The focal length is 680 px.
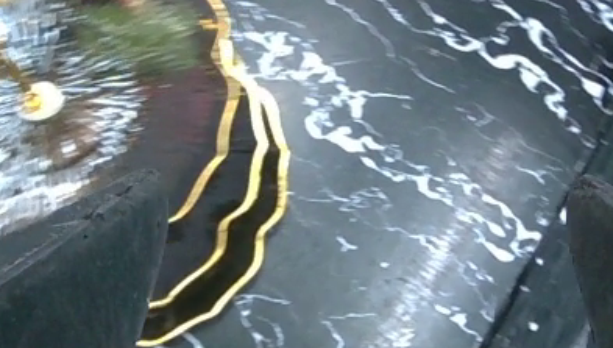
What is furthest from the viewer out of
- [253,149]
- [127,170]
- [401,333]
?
[401,333]

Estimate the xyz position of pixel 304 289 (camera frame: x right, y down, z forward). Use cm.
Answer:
(0.1, 8.7, 53.5)

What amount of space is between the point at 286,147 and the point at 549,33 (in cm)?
26.8

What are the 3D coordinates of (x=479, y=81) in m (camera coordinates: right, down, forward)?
(0.153, -0.081, 0.580)

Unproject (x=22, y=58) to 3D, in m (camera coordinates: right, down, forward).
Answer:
(-0.116, -0.048, 0.287)

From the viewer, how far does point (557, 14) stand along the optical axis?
0.600 m

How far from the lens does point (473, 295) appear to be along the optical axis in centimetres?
54.7

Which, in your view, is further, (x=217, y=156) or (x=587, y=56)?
(x=587, y=56)

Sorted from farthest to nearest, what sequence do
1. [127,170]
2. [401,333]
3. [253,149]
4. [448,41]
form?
[448,41] > [401,333] > [253,149] > [127,170]

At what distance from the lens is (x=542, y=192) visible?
0.568 m

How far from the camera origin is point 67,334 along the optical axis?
109 millimetres

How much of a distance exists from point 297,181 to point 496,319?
19.5 centimetres

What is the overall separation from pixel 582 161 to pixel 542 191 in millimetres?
49

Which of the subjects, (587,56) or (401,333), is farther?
(587,56)

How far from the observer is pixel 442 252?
550mm

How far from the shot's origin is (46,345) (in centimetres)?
10.2

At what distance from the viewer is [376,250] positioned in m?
0.545

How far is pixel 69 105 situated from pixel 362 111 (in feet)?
1.028

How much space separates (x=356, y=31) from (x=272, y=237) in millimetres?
188

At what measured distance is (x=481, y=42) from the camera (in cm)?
58.6

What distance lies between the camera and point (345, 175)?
55.3 centimetres

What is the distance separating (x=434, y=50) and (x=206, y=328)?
0.963ft

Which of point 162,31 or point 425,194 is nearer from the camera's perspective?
point 162,31
